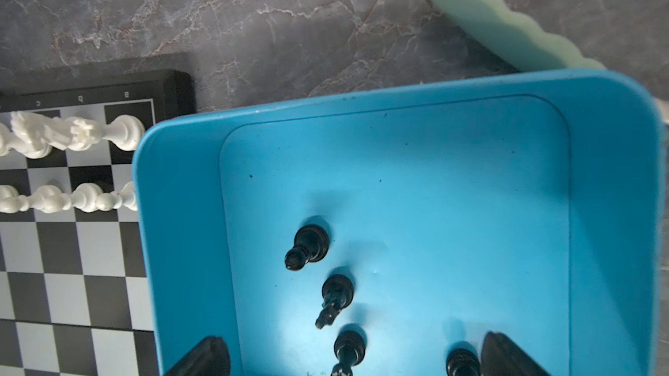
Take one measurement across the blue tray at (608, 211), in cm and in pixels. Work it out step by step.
Physical size ≈ 17.8 cm
Edge pixels: (145, 258), (658, 258)
Size in pixels = 658 - 145 = 513 px
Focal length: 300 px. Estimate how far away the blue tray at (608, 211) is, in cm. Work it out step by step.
Distance from the camera = focal length · physical size / size in pixels = 300 · 17.8 / 513 = 10.4 cm
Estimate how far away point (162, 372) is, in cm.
12.5
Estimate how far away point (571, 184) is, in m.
0.14
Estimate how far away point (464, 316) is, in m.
0.15
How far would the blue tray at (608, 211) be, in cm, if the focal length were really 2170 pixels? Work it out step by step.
Distance from the camera = focal length · physical size / size in pixels = 2170 · 17.8 / 513 = 75.3 cm
